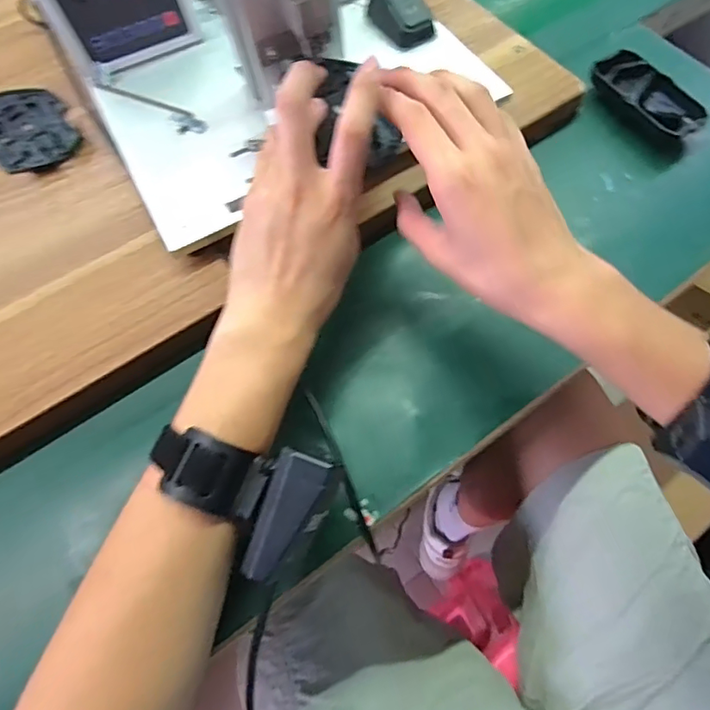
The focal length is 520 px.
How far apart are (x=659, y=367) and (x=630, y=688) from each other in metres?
0.302

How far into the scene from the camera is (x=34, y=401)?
365 millimetres

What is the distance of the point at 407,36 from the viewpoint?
1.410 ft

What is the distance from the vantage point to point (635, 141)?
44.2 centimetres

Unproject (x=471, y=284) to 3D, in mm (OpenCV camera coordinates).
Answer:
(68, -41, 294)

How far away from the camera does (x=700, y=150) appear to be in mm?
432

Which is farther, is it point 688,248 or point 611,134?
point 611,134

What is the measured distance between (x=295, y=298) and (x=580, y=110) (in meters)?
0.340

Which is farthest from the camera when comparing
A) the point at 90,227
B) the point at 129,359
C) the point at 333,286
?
the point at 90,227

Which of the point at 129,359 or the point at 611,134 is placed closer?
the point at 129,359

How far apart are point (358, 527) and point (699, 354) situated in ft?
0.732

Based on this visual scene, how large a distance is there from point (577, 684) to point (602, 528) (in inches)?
4.88

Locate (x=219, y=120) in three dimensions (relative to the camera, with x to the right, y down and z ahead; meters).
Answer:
(-0.111, -0.194, 0.421)

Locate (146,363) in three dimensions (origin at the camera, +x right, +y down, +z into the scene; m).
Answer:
(-0.148, 0.004, 0.392)

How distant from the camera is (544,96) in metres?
0.423

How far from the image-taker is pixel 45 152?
44.8 cm

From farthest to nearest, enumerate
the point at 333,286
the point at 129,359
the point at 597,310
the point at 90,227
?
the point at 90,227 → the point at 129,359 → the point at 333,286 → the point at 597,310

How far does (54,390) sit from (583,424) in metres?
0.452

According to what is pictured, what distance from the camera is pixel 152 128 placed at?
420 mm

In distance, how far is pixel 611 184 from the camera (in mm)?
430

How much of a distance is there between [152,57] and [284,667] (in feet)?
1.706

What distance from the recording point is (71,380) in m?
0.370

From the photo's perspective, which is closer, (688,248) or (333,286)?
(333,286)
